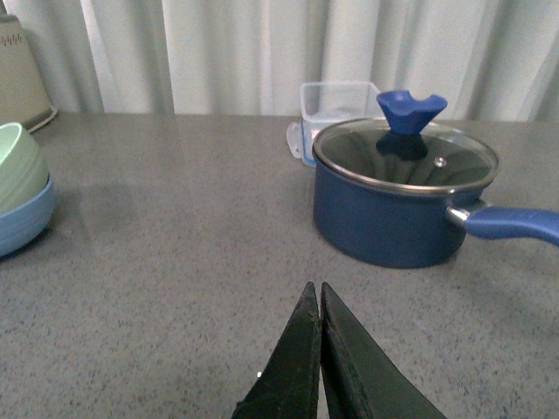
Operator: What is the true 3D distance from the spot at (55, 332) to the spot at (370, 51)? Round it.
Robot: 64 cm.
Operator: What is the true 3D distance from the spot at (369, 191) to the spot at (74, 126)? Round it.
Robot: 62 cm.
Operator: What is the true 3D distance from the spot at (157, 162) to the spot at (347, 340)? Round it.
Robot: 50 cm.
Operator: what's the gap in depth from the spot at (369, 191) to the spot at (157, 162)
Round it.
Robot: 24 cm.
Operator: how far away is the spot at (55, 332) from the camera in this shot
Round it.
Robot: 26 cm.
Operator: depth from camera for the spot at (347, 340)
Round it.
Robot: 8 cm.
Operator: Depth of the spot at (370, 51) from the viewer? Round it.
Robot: 64 cm.
